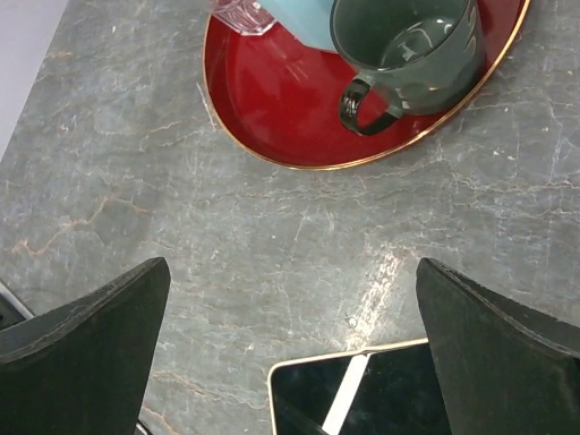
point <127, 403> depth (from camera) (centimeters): 11.6
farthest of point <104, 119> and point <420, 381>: point <104, 119>
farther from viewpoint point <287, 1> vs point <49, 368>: point <287, 1>
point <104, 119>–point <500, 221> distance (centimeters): 47.3
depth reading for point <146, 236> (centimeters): 47.6
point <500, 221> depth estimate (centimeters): 30.0
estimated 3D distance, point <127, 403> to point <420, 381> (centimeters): 23.0
